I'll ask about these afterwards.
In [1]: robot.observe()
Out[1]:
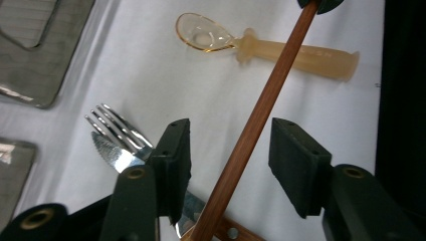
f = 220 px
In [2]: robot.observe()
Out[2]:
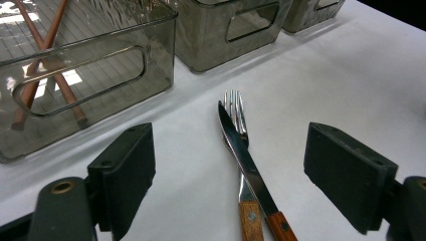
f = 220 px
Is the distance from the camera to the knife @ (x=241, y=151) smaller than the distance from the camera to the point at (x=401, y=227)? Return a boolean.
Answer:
false
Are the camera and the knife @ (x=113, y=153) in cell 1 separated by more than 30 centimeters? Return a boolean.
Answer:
false
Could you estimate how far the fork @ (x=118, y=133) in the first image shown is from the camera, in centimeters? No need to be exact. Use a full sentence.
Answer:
The camera is separated from the fork @ (x=118, y=133) in the first image shown by 16 centimeters.
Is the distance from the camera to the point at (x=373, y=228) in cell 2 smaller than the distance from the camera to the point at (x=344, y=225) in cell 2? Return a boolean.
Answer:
true
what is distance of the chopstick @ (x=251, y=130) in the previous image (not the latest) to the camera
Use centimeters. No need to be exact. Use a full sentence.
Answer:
The z-distance from the camera to the chopstick @ (x=251, y=130) in the previous image (not the latest) is 8 centimeters.
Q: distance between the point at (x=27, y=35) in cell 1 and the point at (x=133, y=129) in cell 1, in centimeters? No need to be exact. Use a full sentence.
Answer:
The direct distance between the point at (x=27, y=35) in cell 1 and the point at (x=133, y=129) in cell 1 works out to 9 centimeters.
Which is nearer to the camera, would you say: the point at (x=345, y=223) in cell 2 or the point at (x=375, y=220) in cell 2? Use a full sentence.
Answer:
Of the point at (x=345, y=223) in cell 2 and the point at (x=375, y=220) in cell 2, the lower depth value goes to the point at (x=375, y=220) in cell 2.
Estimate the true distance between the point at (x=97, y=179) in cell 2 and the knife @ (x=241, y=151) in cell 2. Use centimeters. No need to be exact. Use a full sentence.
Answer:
The knife @ (x=241, y=151) in cell 2 lies at a distance from the point at (x=97, y=179) in cell 2 of about 13 centimeters.
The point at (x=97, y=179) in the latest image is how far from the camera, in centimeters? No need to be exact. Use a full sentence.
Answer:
Along the camera's viewing axis, the point at (x=97, y=179) in the latest image is 6 centimeters out.
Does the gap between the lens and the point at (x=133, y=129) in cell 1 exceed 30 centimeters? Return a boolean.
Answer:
false
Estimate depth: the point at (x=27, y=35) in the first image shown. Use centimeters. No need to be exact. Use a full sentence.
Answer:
The photo places the point at (x=27, y=35) in the first image shown at a depth of 15 centimeters.
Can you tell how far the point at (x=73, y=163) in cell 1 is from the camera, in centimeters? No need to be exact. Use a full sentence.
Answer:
The camera sees the point at (x=73, y=163) in cell 1 at a depth of 16 centimeters.
